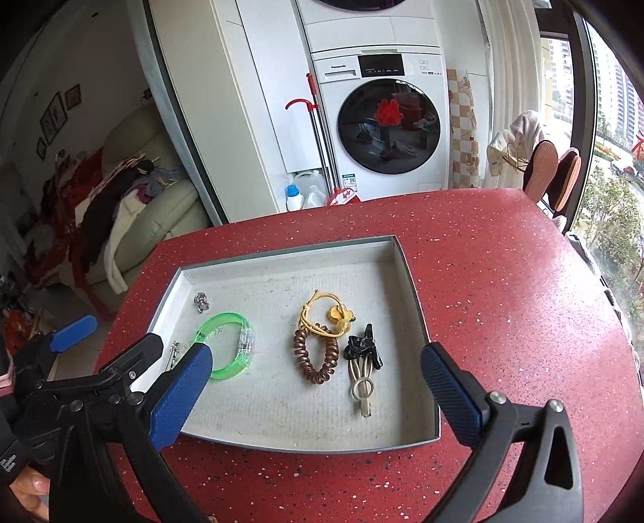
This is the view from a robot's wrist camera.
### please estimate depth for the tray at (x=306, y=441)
about 6.5 inches

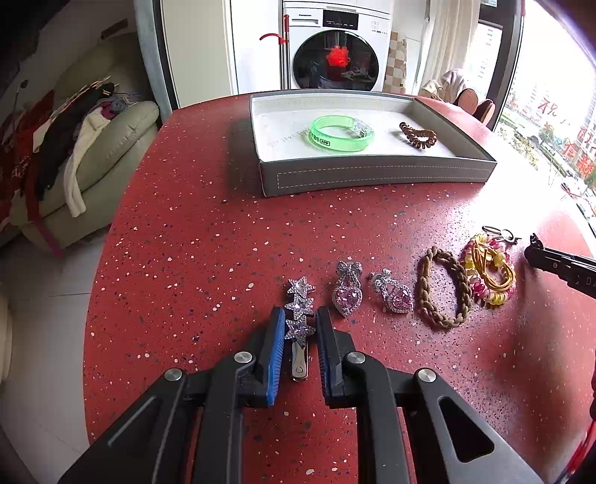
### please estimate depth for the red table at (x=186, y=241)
about 6.5 inches

